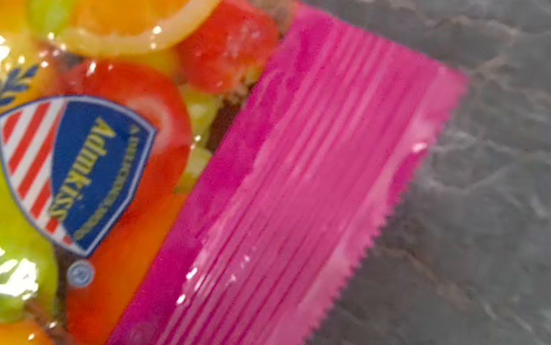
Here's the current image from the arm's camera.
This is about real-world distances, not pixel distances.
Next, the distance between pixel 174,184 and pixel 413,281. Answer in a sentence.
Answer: In the real scene, pixel 174,184 and pixel 413,281 are separated by 5.2 cm, point to point.
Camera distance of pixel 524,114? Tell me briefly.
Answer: The scene depth at pixel 524,114 is 9.7 cm.
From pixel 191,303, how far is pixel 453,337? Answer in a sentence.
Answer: The segment joining pixel 191,303 and pixel 453,337 has a length of 5.4 cm.
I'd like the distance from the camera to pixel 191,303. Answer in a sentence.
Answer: Seen from the camera, pixel 191,303 lies at a depth of 8.2 cm.
